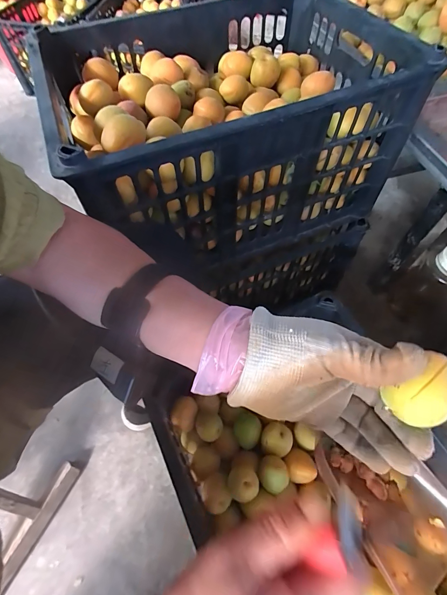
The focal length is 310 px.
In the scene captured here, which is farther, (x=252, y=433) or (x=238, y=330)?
(x=252, y=433)

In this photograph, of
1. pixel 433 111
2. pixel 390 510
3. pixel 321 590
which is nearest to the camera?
pixel 321 590

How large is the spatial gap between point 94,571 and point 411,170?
3.877 feet

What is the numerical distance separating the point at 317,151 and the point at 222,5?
0.32 metres

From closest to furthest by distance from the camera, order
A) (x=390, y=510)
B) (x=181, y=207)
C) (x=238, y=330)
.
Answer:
(x=238, y=330) < (x=181, y=207) < (x=390, y=510)

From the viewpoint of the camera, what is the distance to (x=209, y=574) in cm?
17.4

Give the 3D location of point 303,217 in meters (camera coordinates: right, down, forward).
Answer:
(0.145, -0.149, 0.563)

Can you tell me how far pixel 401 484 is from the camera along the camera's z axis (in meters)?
0.50

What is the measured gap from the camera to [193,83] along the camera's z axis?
46.0cm

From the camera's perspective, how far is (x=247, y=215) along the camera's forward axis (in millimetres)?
500

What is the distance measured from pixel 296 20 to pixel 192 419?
0.76m

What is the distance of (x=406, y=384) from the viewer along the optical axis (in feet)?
0.64

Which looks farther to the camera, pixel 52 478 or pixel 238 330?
pixel 52 478

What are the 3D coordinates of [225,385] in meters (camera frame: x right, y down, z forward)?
(0.001, 0.062, 0.235)

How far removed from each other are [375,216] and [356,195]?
435 mm

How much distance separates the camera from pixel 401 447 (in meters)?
0.21

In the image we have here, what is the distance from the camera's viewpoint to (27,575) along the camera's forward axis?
597 mm

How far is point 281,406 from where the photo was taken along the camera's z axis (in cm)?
23.1

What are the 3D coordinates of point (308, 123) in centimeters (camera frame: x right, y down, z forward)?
(10.1, -20.9, 35.7)

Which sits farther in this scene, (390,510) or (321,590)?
(390,510)

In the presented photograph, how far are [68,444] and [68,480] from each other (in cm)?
7.0

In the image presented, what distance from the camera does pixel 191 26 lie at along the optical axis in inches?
19.08

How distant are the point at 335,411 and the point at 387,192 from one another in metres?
0.96
